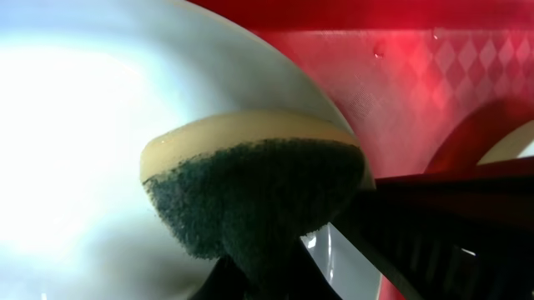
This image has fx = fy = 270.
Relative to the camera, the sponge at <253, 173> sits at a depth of 6.3 cm.
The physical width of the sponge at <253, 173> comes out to 5.0 cm.
